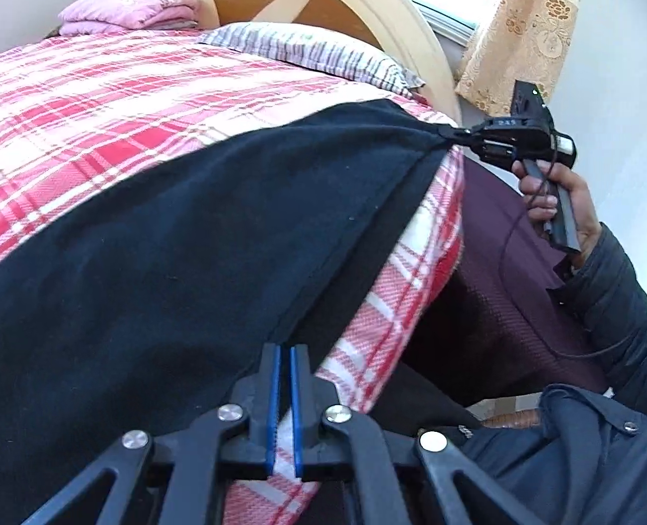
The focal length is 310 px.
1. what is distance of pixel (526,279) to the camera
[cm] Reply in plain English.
In this image, the depth of pixel (526,279) is roughly 31.0 cm.
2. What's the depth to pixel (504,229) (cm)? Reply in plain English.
The estimated depth of pixel (504,229) from the camera is 39.4 cm.
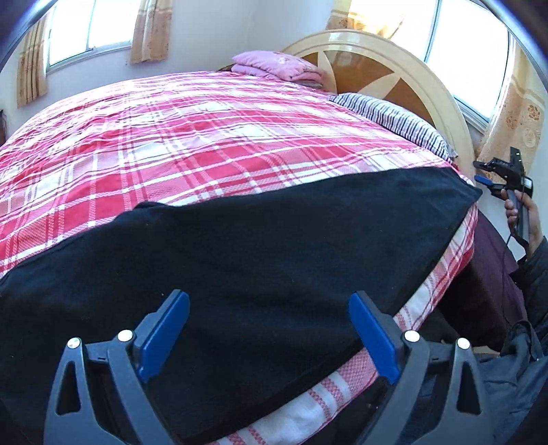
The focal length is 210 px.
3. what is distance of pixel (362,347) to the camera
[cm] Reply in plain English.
In this image, the depth of pixel (362,347) is roughly 12.8 cm.
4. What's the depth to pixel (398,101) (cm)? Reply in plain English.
The estimated depth of pixel (398,101) from the camera is 81.8 cm.
